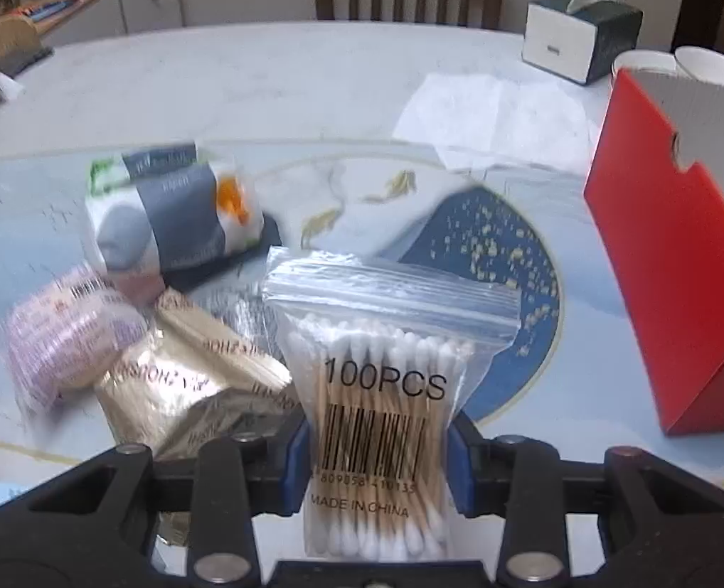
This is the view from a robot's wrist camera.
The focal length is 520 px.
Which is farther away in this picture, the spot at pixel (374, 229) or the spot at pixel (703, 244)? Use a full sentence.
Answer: In terms of distance to the camera, between the spot at pixel (374, 229) and the spot at pixel (703, 244) the larger belongs to the spot at pixel (374, 229).
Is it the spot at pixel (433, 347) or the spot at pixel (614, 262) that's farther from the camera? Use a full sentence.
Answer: Between the spot at pixel (614, 262) and the spot at pixel (433, 347), the one that lies farther from the camera is the spot at pixel (614, 262).
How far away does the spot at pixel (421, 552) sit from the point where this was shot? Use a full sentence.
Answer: The range from the camera to the spot at pixel (421, 552) is 12.7 cm.
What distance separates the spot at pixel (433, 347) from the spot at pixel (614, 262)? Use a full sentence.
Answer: The straight-line distance between the spot at pixel (433, 347) and the spot at pixel (614, 262) is 23.1 cm.
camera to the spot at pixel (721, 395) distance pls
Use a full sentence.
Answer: The spot at pixel (721, 395) appears at a camera distance of 20.2 cm.
